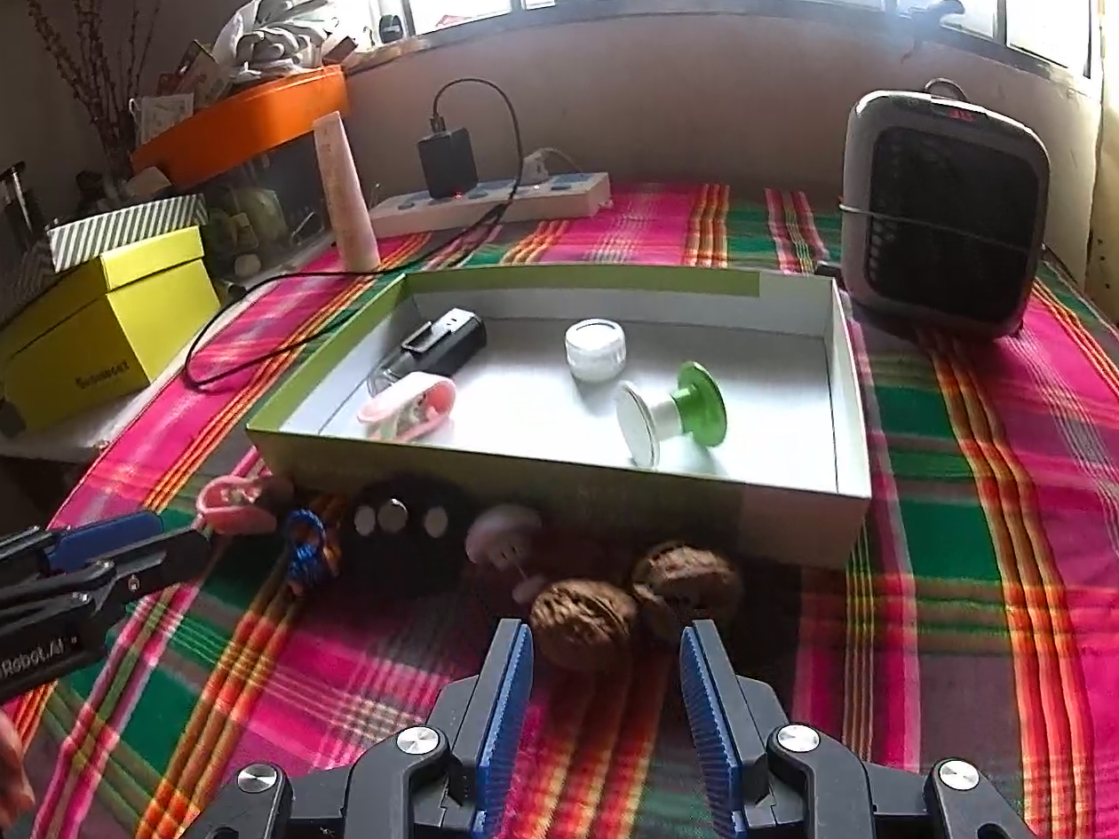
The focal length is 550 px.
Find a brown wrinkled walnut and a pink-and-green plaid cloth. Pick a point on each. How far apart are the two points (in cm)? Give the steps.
Brown wrinkled walnut: pixel (583, 622), depth ≈ 13.8 cm
Pink-and-green plaid cloth: pixel (1051, 606), depth ≈ 14.1 cm
Offset across the image ≈ 16.3 cm
Depth offset = 14.1 − 13.8 = 0.3 cm
Distance = √(offset across the image² + depth offset²) = √(16.3² + 0.3²) = 16.3 cm
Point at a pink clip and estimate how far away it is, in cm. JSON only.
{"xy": [237, 506], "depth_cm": 19.8}
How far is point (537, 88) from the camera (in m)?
0.484
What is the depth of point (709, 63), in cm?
43.1
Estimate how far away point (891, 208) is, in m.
0.224
